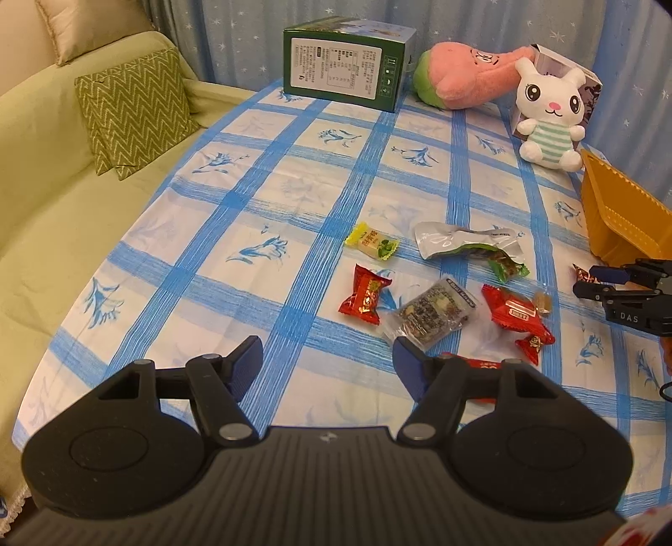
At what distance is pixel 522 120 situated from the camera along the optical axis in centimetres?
44.2

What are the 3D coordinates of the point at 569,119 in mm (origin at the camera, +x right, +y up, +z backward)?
(380, 232, -343)

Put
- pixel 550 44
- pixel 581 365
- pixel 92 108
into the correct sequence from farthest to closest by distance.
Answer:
pixel 92 108 → pixel 550 44 → pixel 581 365

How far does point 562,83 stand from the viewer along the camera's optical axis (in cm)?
32.9

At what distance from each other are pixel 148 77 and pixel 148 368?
1135 mm

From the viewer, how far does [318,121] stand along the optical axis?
44.0 cm

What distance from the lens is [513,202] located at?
35.5 cm

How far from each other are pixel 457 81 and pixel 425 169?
206 millimetres

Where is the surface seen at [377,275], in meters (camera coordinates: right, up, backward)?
(0.041, -0.007, -0.262)

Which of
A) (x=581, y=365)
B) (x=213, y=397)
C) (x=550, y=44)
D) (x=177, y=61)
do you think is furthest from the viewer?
(x=177, y=61)

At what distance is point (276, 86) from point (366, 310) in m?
0.487

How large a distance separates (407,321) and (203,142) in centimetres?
36.4

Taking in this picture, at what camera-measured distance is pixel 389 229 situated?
0.316 meters

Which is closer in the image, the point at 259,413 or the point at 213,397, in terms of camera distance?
the point at 213,397

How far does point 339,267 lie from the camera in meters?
0.284

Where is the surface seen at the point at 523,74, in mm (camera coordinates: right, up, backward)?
(323, 318, -372)

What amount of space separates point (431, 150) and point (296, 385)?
35.9 cm

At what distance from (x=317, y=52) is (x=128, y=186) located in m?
0.770

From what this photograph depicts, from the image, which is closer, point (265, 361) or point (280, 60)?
point (265, 361)

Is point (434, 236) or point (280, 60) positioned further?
point (280, 60)

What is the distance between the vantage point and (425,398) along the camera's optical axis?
0.242 ft

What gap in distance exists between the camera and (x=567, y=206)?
1.194ft

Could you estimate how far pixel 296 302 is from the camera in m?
0.261
